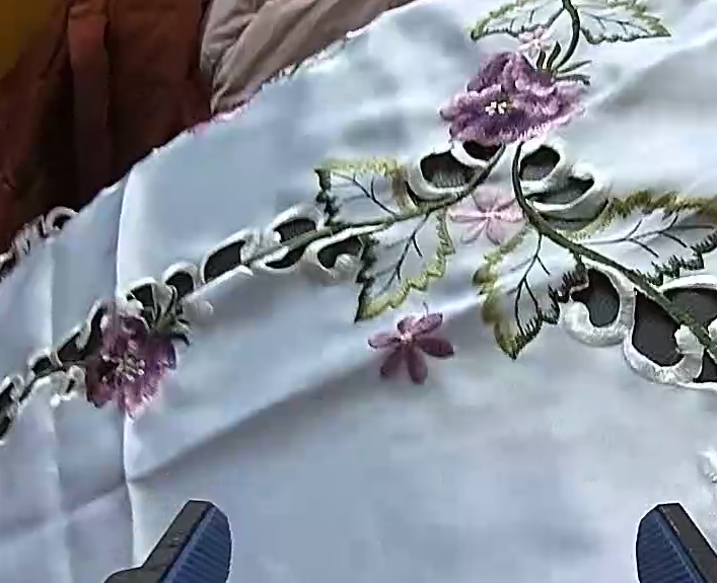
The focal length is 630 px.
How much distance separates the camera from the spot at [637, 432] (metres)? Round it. roughly 0.16 metres
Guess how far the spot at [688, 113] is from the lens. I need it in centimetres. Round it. roughly 22 centimetres
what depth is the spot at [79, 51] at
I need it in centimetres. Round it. roughly 51 centimetres
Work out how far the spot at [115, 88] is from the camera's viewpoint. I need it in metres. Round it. roughly 0.52 metres
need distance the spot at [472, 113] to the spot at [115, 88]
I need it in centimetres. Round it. roughly 39 centimetres
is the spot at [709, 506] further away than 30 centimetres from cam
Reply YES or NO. NO
